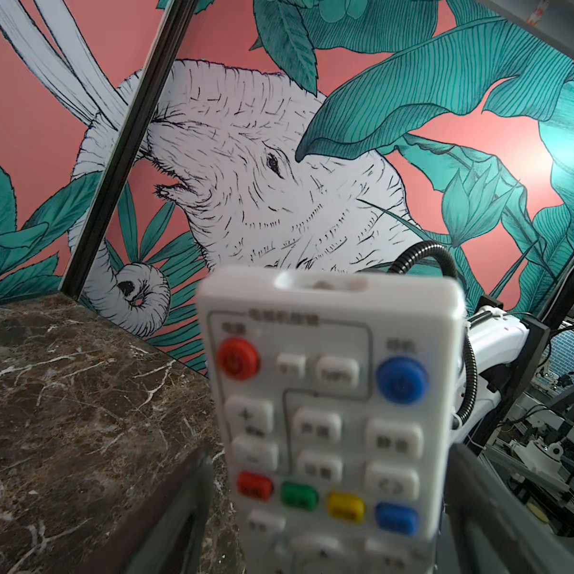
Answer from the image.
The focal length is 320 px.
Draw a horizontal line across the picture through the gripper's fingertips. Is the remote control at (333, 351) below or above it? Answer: Above.
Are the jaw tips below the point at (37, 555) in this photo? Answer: No.
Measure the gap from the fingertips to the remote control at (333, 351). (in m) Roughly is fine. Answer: Around 0.05 m.
